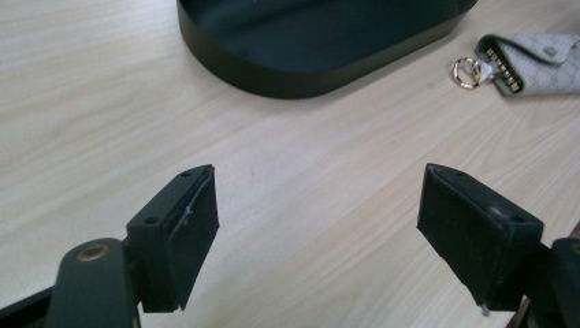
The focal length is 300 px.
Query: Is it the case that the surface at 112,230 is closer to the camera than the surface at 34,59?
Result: Yes.
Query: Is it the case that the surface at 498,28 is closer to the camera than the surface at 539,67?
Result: No.
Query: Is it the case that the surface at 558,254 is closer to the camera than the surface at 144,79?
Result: Yes.
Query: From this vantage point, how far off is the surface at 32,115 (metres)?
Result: About 0.17 m.
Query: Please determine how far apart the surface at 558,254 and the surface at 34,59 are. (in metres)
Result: About 0.26 m.
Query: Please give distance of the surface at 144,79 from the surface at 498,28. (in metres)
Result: About 0.35 m.
